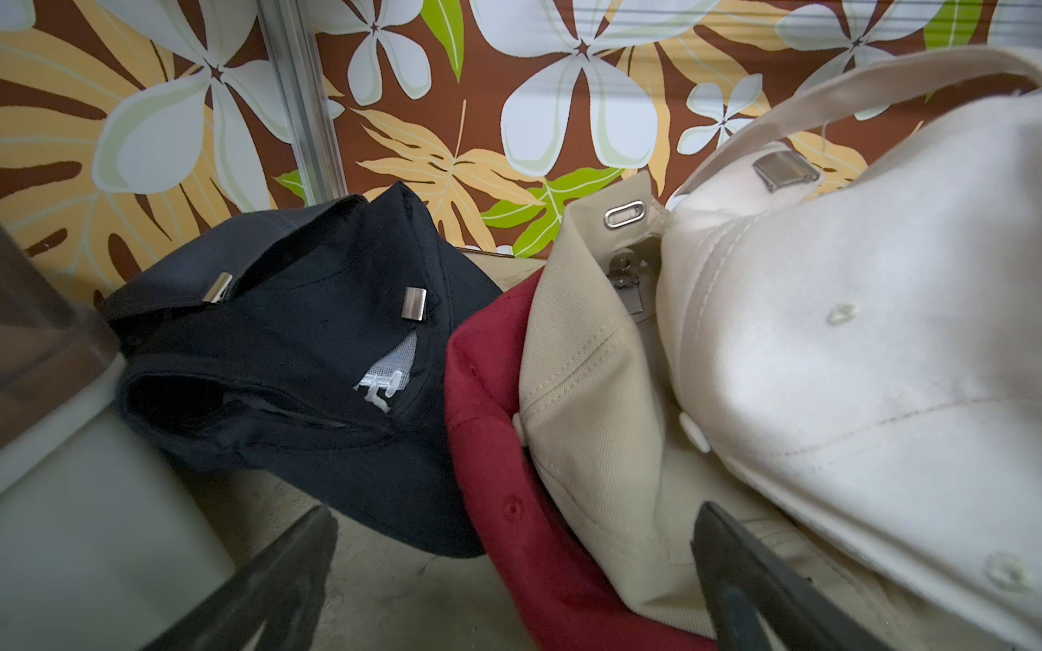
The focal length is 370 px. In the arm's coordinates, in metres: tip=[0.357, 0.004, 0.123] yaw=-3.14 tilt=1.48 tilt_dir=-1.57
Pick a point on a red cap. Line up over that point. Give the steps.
Red cap: pixel (573, 611)
Where the gripper would land: (513, 597)
Error right in the image ≈ 0.019 m
Error up in the image ≈ -0.002 m
Image right, in the arm's axes = (cos(yaw), sin(yaw)) = (cos(-3.14), sin(-3.14)) = (-1.000, -0.002)
Image up, in the arm's axes = (-sin(yaw), cos(yaw)) = (0.002, -1.000)
Move = error right * image right + error up * image up = 0.019 * (-1.000, -0.002) + (-0.002) * (0.002, -1.000) = (-0.019, 0.002) m
Target = tip + move = (0.357, 0.004) + (-0.019, 0.002) = (0.338, 0.006) m
Distance to move = sqrt((-0.019)^2 + 0.002^2) = 0.019 m
Already lined up (within 0.02 m)? 0.019 < 0.02, so yes
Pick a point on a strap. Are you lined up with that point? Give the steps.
Strap: pixel (175, 283)
Where the gripper would land: (513, 597)
Error right in the image ≈ -0.222 m
Error up in the image ≈ 0.157 m
Image right, in the arm's axes = (cos(yaw), sin(yaw)) = (cos(-3.14), sin(-3.14)) = (-1.000, -0.002)
Image up, in the arm's axes = (-sin(yaw), cos(yaw)) = (0.002, -1.000)
Move = error right * image right + error up * image up = -0.222 * (-1.000, -0.002) + 0.157 * (0.002, -1.000) = (0.222, -0.157) m
Target = tip + move = (0.357, 0.004) + (0.222, -0.157) = (0.579, -0.153) m
Distance to move = sqrt(0.222^2 + (-0.157)^2) = 0.272 m
Lined up (within 0.02 m)? 0.272 >= 0.02, so no
